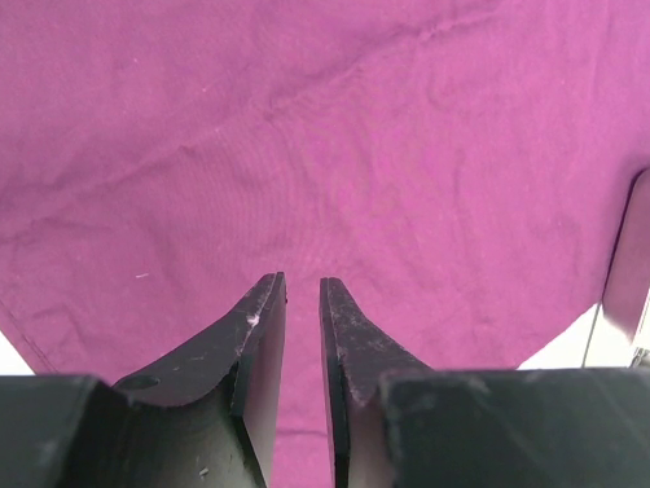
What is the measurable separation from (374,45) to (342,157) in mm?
76

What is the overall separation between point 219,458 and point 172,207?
25.5 centimetres

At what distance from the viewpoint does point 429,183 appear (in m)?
0.37

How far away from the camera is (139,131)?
28.2 cm

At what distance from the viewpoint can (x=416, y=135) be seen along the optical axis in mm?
358

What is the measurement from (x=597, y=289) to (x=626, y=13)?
0.807ft

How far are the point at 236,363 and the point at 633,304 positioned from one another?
478mm

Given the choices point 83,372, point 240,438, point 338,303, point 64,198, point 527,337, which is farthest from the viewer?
point 527,337

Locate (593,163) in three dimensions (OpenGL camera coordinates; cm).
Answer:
(23.6, 7.1, -44.1)

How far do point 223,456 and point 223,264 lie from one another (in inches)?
10.41

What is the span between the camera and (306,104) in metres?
0.32

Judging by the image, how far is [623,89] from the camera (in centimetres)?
43.5

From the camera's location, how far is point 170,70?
280 millimetres

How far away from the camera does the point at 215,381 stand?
0.242 feet

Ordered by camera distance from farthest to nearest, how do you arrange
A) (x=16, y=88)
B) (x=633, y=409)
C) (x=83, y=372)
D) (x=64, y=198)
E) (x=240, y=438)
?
(x=83, y=372) > (x=64, y=198) > (x=16, y=88) > (x=240, y=438) > (x=633, y=409)

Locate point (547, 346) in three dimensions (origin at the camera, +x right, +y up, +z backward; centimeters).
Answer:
(20.7, -9.5, -47.4)

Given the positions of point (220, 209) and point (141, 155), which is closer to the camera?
point (141, 155)

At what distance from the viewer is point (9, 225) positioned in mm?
267

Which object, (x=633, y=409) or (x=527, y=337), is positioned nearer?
(x=633, y=409)

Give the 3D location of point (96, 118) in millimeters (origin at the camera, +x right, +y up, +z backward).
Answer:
(-124, 68, -271)

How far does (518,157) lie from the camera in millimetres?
403

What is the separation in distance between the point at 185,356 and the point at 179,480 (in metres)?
0.03
